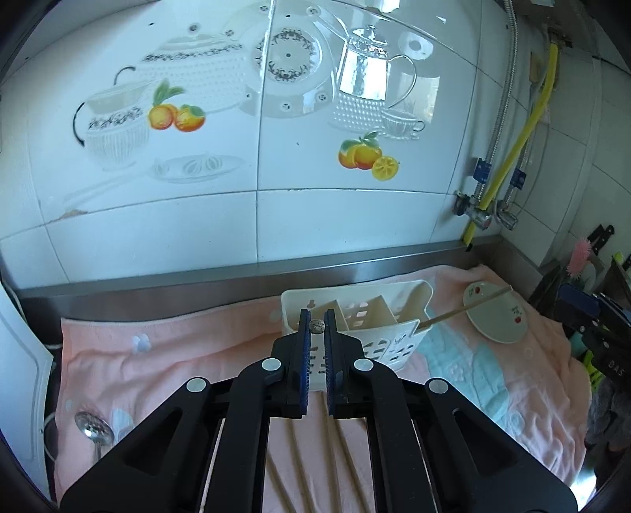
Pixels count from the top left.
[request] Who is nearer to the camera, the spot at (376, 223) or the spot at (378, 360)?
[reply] The spot at (378, 360)
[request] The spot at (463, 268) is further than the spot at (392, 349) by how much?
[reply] 23.7 cm
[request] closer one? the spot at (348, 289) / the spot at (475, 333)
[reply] The spot at (348, 289)
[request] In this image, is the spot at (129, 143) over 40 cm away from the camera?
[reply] No
